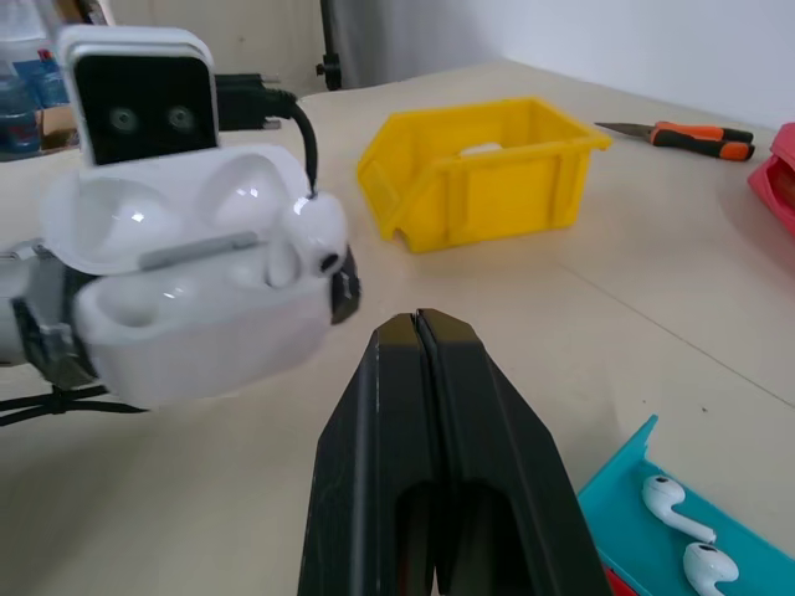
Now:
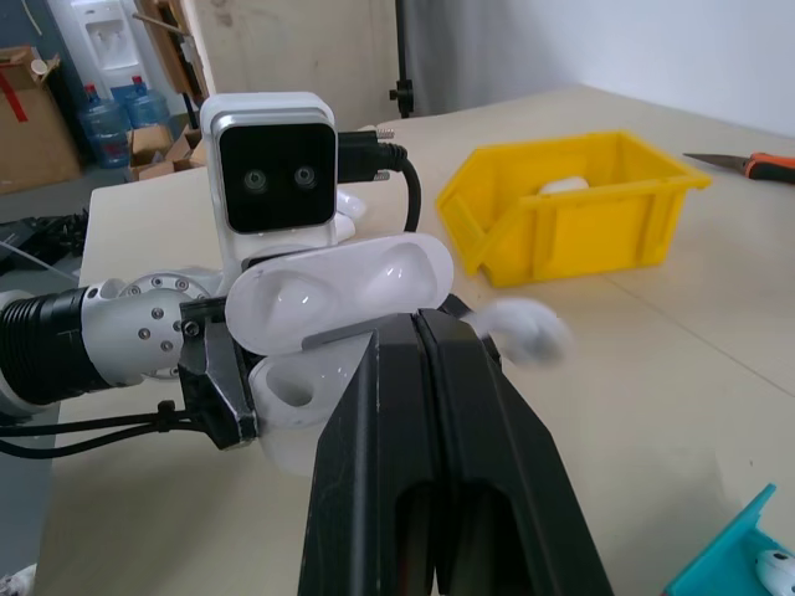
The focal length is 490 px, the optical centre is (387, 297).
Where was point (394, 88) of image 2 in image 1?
[321, 63]
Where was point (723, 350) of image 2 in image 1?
[625, 302]
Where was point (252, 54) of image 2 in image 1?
[166, 23]
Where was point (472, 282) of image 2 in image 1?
[389, 247]
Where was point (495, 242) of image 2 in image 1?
[408, 205]
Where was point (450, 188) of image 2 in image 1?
[367, 155]
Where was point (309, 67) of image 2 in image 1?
[230, 39]
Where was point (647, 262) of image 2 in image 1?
[559, 223]
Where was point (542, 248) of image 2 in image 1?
[456, 211]
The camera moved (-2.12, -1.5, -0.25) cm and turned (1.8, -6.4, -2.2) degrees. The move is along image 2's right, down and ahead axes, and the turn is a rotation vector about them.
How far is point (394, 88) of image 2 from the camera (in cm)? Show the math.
Match in image 1: (321, 63)
Lens distortion: small
With the camera's turn undone = (321, 63) rotated by (-1.8, 6.4, 2.2) degrees = (385, 82)
Parallax in x = 385 - 394 = -9 px, too small to triangulate
Estimated depth ≈ 111.4 cm
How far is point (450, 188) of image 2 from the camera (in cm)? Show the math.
Match in image 1: (367, 155)
Lens distortion: small
With the camera's turn undone = (367, 155) rotated by (-1.8, 6.4, 2.2) degrees = (427, 172)
Parallax in x = 427 - 450 = -23 px
Pixels from centre = 427 - 387 = 40 px
Depth = (focal length · move right - pixels from centre · move ahead) / parallax = (490 · (-2.12) - 40 · (-0.25)) / (-23) = (-1038.8 - (-10)) / (-23) = -1028.8 / (-23) = 44.7 cm
